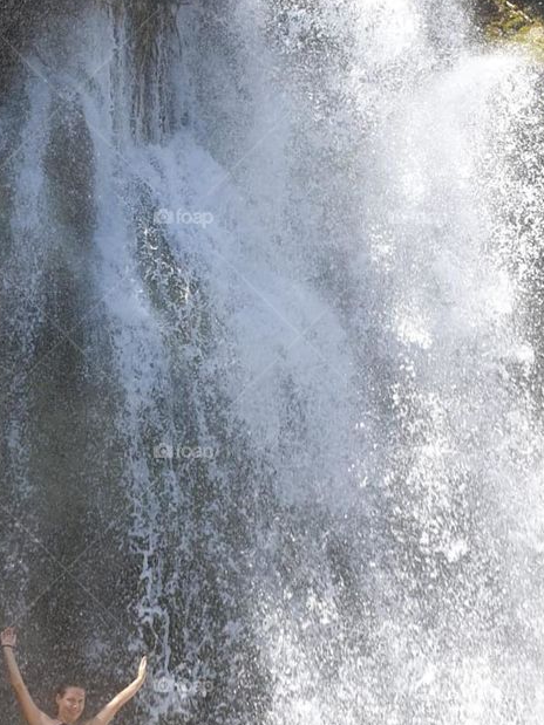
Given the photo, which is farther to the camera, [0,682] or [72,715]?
[0,682]

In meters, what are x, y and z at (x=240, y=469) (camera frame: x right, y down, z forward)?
(-0.27, 0.90, 8.46)

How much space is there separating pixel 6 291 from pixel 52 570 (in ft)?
8.44

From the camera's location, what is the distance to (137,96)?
10.4 metres

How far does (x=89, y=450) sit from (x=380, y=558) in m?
2.53

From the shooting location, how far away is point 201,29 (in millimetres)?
10987

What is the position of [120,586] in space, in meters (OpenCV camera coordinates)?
(-1.22, 1.79, 7.94)

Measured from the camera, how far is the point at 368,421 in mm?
8833

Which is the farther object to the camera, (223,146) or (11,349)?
(223,146)

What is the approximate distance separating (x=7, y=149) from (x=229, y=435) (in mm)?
3538

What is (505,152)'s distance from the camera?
33.4 ft

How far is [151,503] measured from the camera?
822 cm

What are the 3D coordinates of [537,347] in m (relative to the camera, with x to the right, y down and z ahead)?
(2.33, -0.13, 9.26)

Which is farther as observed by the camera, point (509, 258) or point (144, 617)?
point (509, 258)

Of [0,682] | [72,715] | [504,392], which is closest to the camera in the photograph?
[72,715]

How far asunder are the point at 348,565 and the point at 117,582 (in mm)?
1841

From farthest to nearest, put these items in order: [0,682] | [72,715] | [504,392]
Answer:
[504,392] > [0,682] > [72,715]

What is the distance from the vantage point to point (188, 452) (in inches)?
334

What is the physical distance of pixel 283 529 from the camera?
8213mm

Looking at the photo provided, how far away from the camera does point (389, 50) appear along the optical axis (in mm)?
10874

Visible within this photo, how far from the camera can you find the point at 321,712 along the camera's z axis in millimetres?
7295

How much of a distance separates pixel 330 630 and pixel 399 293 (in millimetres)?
3306

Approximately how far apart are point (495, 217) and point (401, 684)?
459cm
